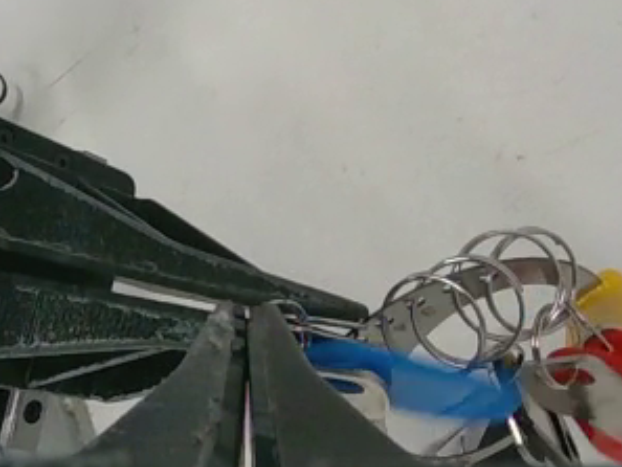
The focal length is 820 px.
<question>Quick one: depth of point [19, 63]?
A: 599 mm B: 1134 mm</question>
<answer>A</answer>
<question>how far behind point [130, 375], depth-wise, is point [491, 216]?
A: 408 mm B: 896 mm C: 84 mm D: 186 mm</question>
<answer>D</answer>
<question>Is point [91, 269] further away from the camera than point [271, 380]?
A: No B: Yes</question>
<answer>B</answer>
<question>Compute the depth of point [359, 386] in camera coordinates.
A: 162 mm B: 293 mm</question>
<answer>A</answer>
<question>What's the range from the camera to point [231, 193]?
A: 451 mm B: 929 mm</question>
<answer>A</answer>
